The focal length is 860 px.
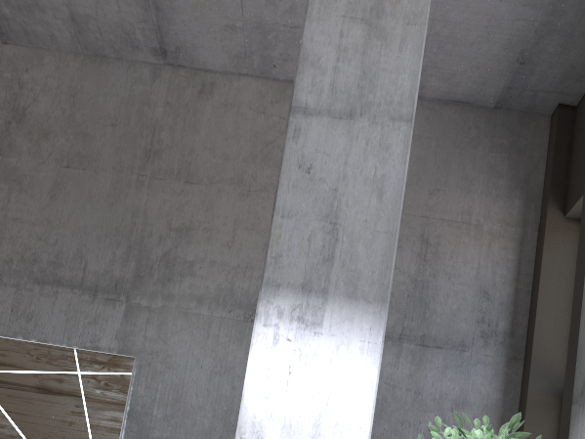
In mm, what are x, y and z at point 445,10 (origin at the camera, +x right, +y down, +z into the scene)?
(960, -1279, 5836)

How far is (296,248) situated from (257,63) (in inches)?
163

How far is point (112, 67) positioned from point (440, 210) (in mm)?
2724

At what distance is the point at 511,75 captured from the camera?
6383 mm

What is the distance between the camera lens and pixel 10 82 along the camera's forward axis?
6.86 m

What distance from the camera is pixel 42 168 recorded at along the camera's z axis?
6595 millimetres

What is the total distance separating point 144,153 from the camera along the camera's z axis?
21.8 ft

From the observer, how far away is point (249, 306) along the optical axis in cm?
621

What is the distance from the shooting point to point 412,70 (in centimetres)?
298

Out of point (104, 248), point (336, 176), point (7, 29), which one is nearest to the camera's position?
point (336, 176)

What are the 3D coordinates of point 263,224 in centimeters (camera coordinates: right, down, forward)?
(-22, 4, 644)

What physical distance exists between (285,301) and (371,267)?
11.5 inches

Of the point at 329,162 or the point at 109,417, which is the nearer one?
the point at 329,162

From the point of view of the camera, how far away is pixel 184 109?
6.78 meters

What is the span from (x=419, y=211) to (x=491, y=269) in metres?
0.68

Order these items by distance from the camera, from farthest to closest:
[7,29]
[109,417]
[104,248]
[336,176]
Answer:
[7,29]
[104,248]
[109,417]
[336,176]

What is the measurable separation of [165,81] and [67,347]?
2.18m

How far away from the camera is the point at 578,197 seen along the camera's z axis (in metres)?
6.04

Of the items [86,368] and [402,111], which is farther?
[86,368]

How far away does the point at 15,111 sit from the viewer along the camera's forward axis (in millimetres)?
6767

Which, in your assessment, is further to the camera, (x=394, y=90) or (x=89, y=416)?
(x=89, y=416)

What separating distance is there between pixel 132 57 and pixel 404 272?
8.67 ft

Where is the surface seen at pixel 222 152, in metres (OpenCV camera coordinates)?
(-0.53, -0.49, 6.65)
